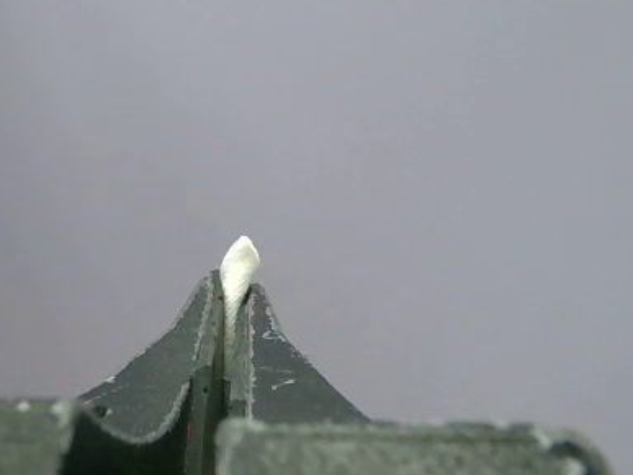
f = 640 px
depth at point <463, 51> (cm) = 64
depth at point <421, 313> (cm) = 73
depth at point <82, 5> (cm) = 58
